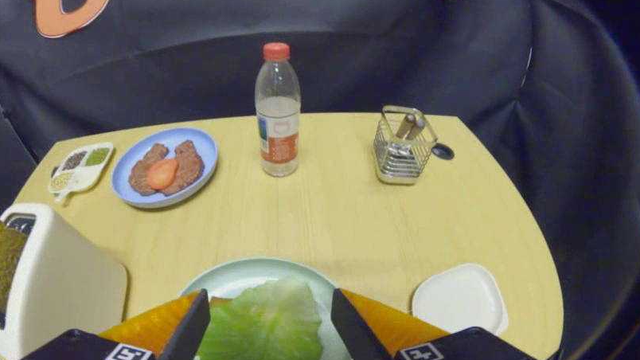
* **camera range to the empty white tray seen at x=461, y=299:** 0.269 metres.
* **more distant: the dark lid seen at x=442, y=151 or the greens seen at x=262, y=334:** The dark lid.
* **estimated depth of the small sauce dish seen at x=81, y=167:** 0.361 metres.
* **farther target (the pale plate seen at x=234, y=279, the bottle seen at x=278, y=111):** The bottle.
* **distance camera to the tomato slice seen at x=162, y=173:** 0.367 metres.
